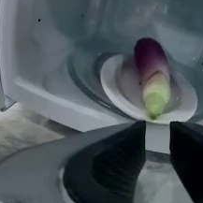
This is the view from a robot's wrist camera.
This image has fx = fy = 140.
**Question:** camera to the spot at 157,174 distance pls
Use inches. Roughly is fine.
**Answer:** 5 inches

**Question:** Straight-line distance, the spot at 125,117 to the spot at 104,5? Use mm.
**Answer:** 288 millimeters

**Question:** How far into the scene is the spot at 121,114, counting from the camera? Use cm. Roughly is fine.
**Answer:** 13 centimeters

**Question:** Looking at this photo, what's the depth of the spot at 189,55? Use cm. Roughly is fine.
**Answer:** 30 centimeters

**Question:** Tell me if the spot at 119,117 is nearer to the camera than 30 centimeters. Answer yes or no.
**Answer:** Yes

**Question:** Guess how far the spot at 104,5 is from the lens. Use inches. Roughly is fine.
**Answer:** 12 inches

